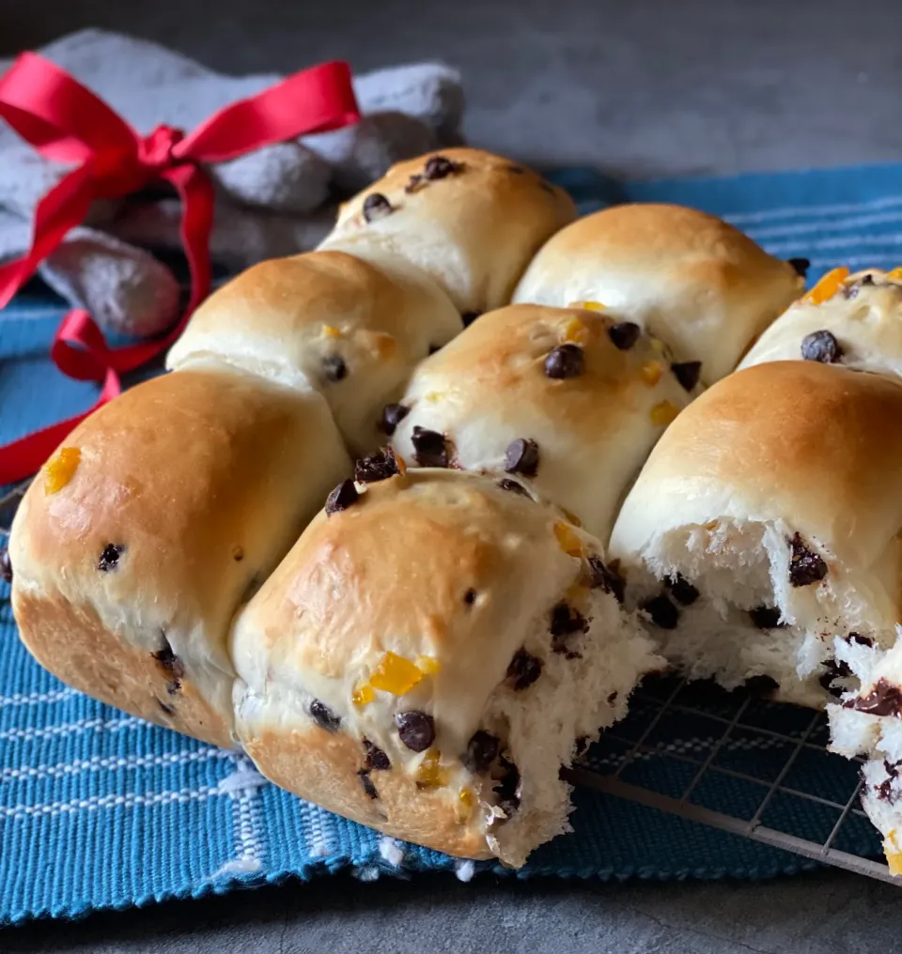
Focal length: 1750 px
Query: What is the true 3D distance from the bread roll located at (435, 662) to the chocolate chip located at (507, 788)? Tell me briefly.
Result: I'd say 2.9 cm.
Query: What is the true 3D distance from the surface at (826, 539) to the surface at (507, 350)? Tell me briefly.
Result: I'd say 8.5 cm.
Query: What is the true 3D distance from the surface at (160, 795) to the surface at (551, 658)? Tell me briefly.
Result: I'd say 9.2 cm.
Query: Give me the difference in range between the surface at (507, 350) and the surface at (826, 539), the first being farther. Tell me briefly.
Result: Roughly 4.9 cm farther from the camera.
Query: Could you check if the chocolate chip located at (507, 788) is closer to the camera than 79 cm?
Result: yes
